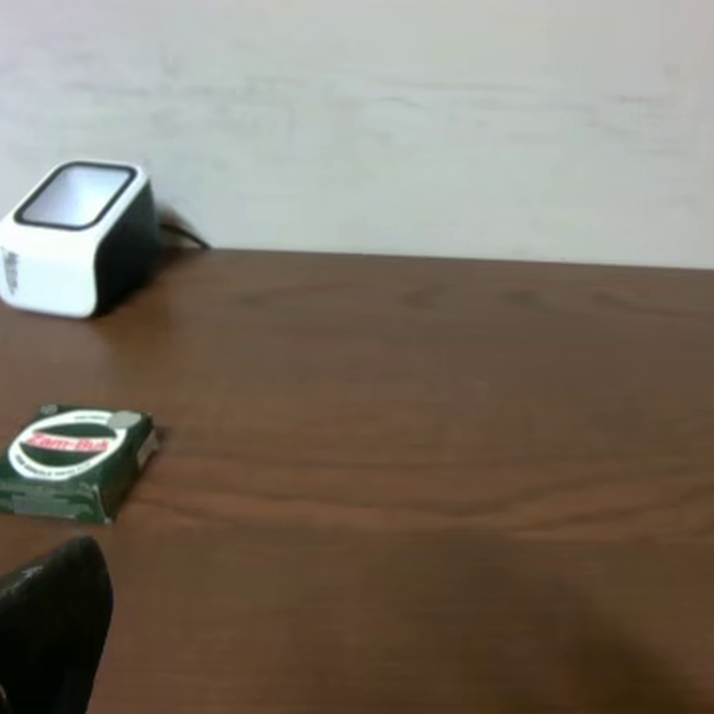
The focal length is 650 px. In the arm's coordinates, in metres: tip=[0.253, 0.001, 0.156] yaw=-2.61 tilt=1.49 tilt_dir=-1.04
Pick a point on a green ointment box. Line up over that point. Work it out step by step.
Green ointment box: pixel (66, 469)
Going straight down, the gripper lands: below the picture
Error right in the picture ≈ -0.172 m
Error up in the picture ≈ 0.180 m
Picture right, in the arm's axes = (cos(yaw), sin(yaw)) = (cos(-2.61), sin(-2.61)) = (-0.862, -0.507)
Picture up, in the arm's axes = (-sin(yaw), cos(yaw)) = (0.507, -0.862)
Move = error right × picture right + error up × picture up = -0.172 × (-0.862, -0.507) + 0.180 × (0.507, -0.862) = (0.240, -0.068) m
New position = tip + move = (0.253, 0.001) + (0.240, -0.068) = (0.493, -0.067) m
Length of the move = √(0.240² + (-0.068)²) = 0.249 m
Lined up already (within 0.02 m)? 0.249 ≥ 0.02, so no
